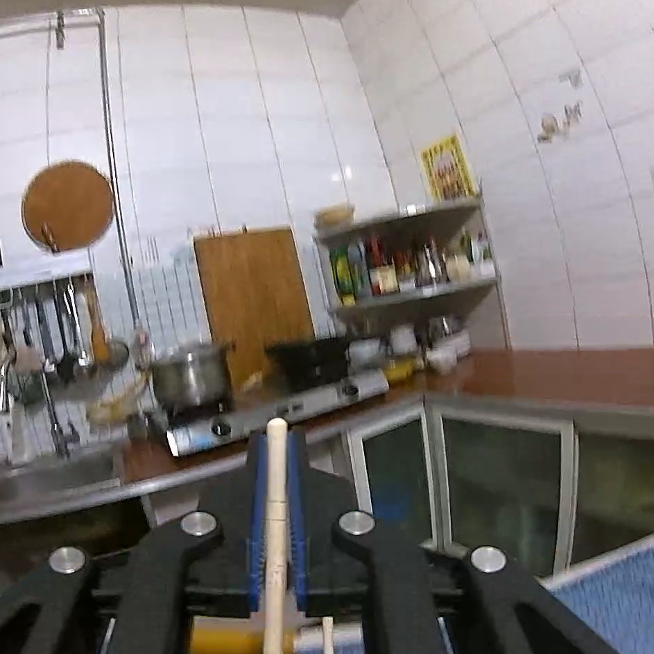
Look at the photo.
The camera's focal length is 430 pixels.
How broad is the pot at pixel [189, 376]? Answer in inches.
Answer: 9 in
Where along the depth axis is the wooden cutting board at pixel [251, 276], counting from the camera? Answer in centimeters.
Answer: 170 cm
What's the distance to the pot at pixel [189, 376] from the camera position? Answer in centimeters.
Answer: 121 cm
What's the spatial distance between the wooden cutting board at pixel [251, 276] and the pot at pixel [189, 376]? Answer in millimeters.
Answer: 615 mm
